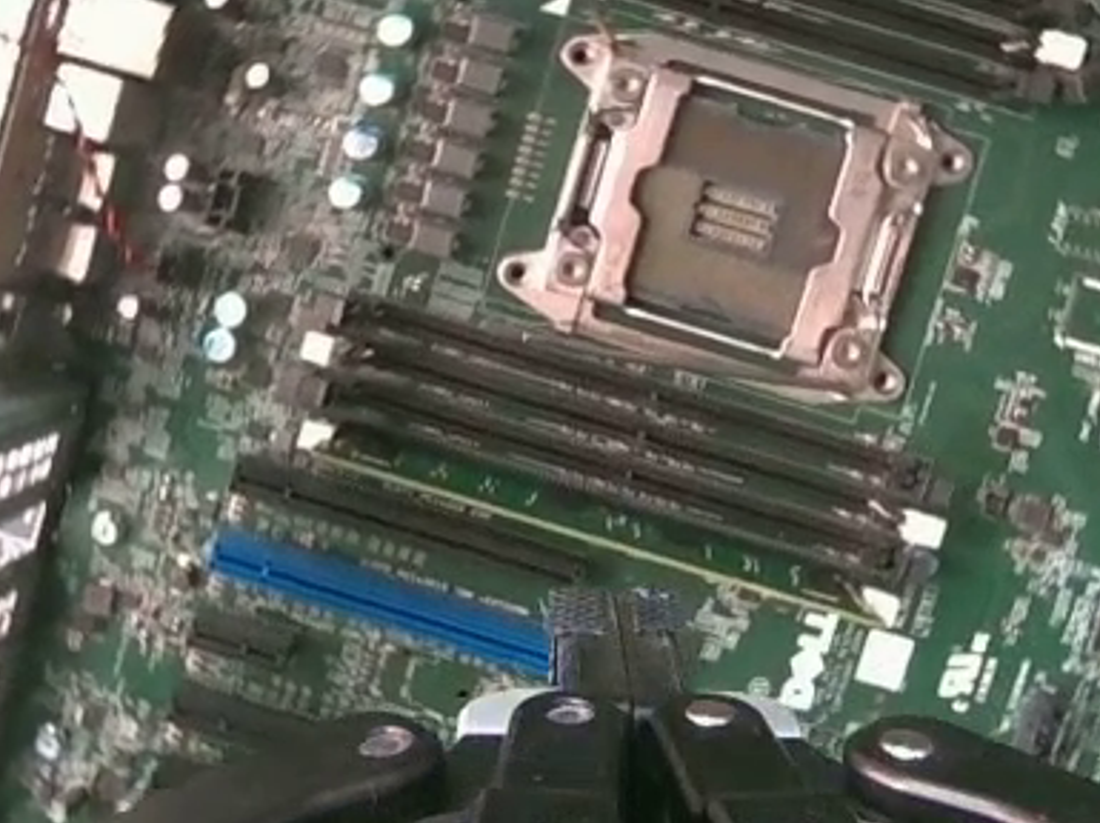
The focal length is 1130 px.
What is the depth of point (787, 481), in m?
0.277
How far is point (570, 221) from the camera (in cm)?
28.0
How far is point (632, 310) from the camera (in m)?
0.277
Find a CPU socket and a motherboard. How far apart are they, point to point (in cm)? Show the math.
CPU socket: pixel (741, 198), depth ≈ 27.8 cm
Motherboard: pixel (652, 198), depth ≈ 27.8 cm
Offset across the image ≈ 2.2 cm
Depth offset = 27.8 - 27.8 = 0.0 cm
Distance = √(offset across the image² + depth offset²) = √(2.2² + 0.0²) = 2.2 cm
